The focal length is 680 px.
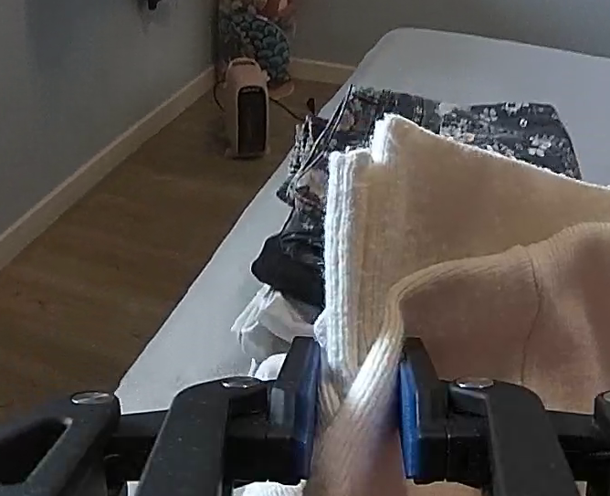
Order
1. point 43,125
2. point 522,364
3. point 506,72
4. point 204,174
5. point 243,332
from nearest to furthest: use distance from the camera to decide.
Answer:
point 522,364 → point 243,332 → point 506,72 → point 43,125 → point 204,174

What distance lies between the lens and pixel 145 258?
149.8 centimetres

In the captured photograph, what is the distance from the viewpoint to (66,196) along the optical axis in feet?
5.282

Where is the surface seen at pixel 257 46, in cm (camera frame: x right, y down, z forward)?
(-15.7, -64.4, 210.5)

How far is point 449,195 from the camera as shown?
0.163m

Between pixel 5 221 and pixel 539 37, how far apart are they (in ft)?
5.485

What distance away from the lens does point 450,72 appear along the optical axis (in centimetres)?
118.6

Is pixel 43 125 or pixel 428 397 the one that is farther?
pixel 43 125

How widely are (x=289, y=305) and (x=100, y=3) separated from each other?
1331 millimetres

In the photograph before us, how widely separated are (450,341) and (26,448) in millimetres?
102

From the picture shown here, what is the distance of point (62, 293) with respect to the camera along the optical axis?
1.382m

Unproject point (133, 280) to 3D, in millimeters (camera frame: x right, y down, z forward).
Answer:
(-371, 74, 1436)

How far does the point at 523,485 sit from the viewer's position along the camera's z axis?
0.071 m

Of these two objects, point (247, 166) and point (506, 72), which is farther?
point (247, 166)

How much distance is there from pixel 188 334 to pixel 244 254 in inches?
5.03

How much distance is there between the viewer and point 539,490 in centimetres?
7.0

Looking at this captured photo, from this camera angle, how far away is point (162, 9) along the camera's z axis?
1829 millimetres

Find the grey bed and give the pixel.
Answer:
[540, 90]
